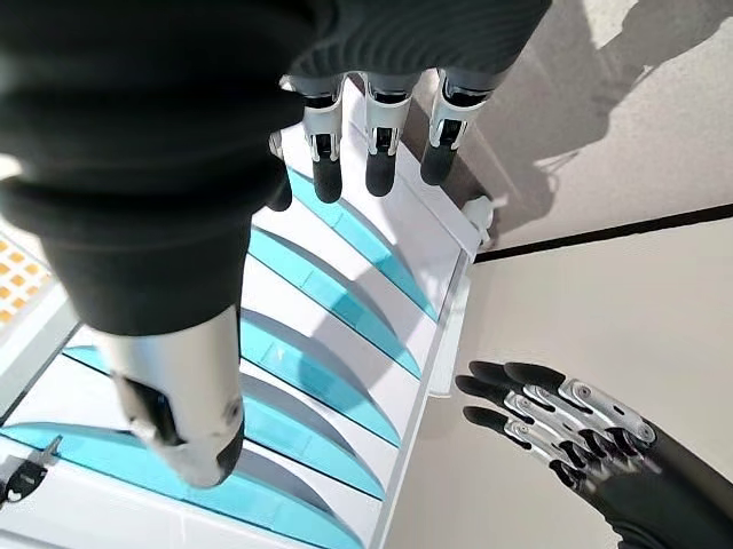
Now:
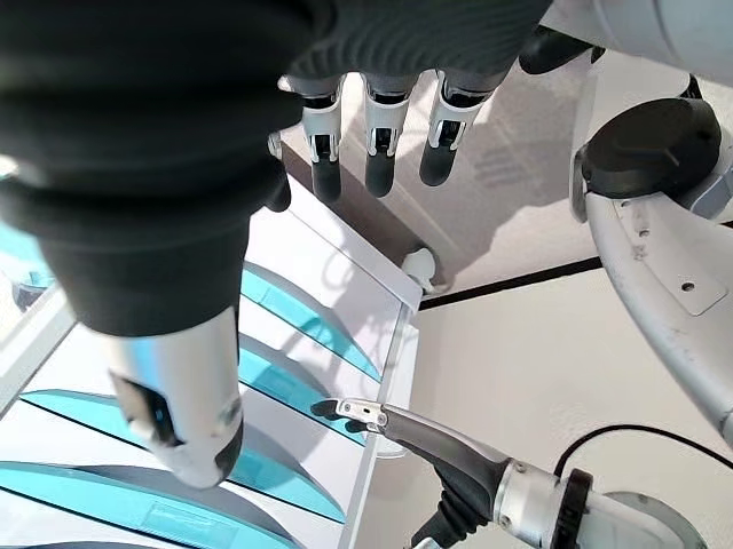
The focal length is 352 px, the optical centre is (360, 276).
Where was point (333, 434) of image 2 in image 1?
[397, 367]
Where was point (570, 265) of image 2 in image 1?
[644, 223]
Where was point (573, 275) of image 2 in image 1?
[644, 233]
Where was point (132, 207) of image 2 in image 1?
on the gripper
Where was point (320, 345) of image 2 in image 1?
[386, 280]
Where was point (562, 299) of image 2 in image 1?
[631, 257]
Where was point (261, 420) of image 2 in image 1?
[333, 344]
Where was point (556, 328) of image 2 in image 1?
[622, 286]
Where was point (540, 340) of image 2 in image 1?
[602, 297]
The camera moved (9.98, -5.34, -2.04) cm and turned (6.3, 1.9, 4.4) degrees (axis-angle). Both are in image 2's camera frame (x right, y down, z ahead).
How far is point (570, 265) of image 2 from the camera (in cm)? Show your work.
In image 1: (644, 223)
Lens distortion: small
Corrected for the turn = (644, 223) rotated by (-6.3, -1.9, -4.4) degrees = (618, 243)
Parallax in x = 618 − 570 = 48 px
Pixels from centre = 618 − 360 = 258 px
Depth = (focal length × move right − pixels from centre × move ahead) ÷ parallax = (352 × 9.98 − 258 × (-2.04)) ÷ 48 = (3512.96 − (-526.32)) ÷ 48 = 4039.28 ÷ 48 = 84.2 cm
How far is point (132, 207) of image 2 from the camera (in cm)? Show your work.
In image 1: it moves with the camera, so can't triangulate
Depth by eye ≈ 4.5 cm
